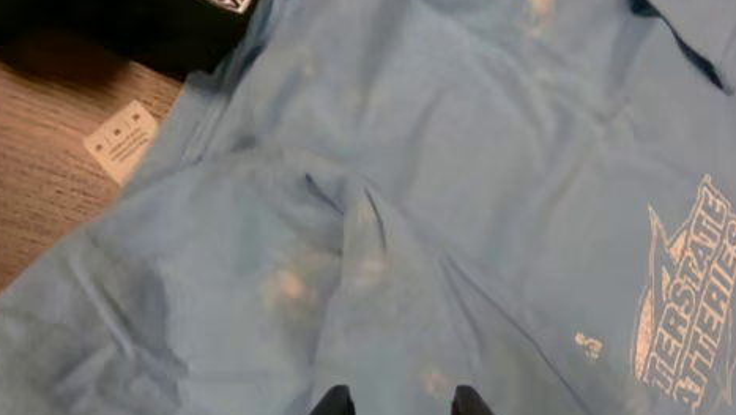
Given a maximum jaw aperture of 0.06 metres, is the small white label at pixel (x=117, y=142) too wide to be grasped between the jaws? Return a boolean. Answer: False
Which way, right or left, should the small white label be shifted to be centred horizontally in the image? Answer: Right
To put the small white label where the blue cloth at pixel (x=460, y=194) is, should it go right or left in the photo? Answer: Right
